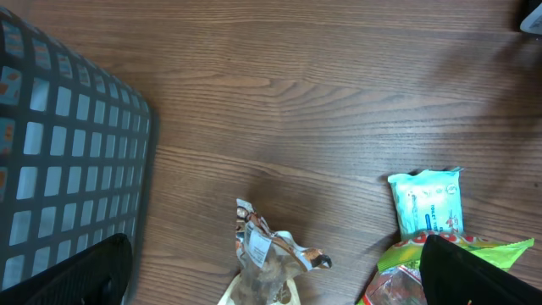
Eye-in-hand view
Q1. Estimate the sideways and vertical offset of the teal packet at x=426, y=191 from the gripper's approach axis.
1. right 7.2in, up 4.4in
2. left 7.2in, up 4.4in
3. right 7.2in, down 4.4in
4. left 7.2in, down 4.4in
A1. 3. right 7.2in, down 4.4in

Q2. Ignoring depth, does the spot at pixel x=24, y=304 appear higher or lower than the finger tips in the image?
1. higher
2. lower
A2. 2. lower

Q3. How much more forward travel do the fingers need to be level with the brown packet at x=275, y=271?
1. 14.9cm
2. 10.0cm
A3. 1. 14.9cm

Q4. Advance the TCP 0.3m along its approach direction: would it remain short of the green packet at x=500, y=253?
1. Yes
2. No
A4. 2. No

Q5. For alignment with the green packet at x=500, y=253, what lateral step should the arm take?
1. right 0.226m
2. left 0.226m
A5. 1. right 0.226m

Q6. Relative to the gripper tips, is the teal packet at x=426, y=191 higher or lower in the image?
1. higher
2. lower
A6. 1. higher

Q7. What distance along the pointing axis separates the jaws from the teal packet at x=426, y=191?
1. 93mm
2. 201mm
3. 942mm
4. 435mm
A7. 2. 201mm

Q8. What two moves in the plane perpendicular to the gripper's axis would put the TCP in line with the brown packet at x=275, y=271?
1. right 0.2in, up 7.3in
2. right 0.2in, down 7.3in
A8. 2. right 0.2in, down 7.3in

